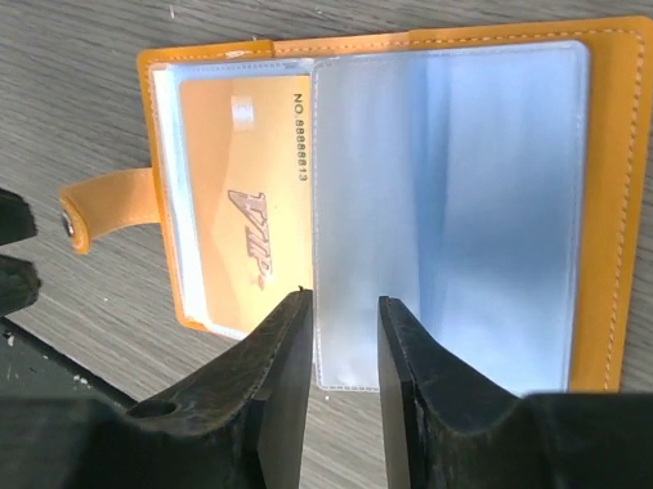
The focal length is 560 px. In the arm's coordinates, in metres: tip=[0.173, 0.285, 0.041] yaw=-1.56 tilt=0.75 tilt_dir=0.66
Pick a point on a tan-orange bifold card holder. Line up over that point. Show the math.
Tan-orange bifold card holder: at (240, 192)
Going straight down, the gripper lands at: (366, 290)
Gap right in the picture ≈ -0.046 m
Gap up in the picture ≈ 0.023 m
Picture right, in the arm's axes = (cos(yaw), sin(yaw)) = (cos(-1.56), sin(-1.56)) = (0.011, -1.000)
Picture up, in the arm's axes = (-sin(yaw), cos(yaw)) = (1.000, 0.011)
Move = gap right × picture right + gap up × picture up = -0.046 × (0.011, -1.000) + 0.023 × (1.000, 0.011) = (0.022, 0.046) m
New position = tip + move = (0.173, 0.285) + (0.022, 0.046) = (0.195, 0.331) m
Distance to move = √(0.022² + 0.046²) = 0.051 m
Lined up before moving (within 0.02 m)? 0.051 ≥ 0.02, so no
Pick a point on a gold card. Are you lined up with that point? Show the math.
Gold card: at (244, 112)
Going straight down, the gripper lands at: (366, 290)
Gap right in the picture ≈ -0.042 m
Gap up in the picture ≈ 0.048 m
Picture right, in the arm's axes = (cos(yaw), sin(yaw)) = (cos(-1.56), sin(-1.56)) = (0.011, -1.000)
Picture up, in the arm's axes = (-sin(yaw), cos(yaw)) = (1.000, 0.011)
Move = gap right × picture right + gap up × picture up = -0.042 × (0.011, -1.000) + 0.048 × (1.000, 0.011) = (0.048, 0.043) m
New position = tip + move = (0.173, 0.285) + (0.048, 0.043) = (0.221, 0.328) m
Distance to move = √(0.048² + 0.043²) = 0.064 m
Lined up (within 0.02 m)? 0.064 ≥ 0.02, so no
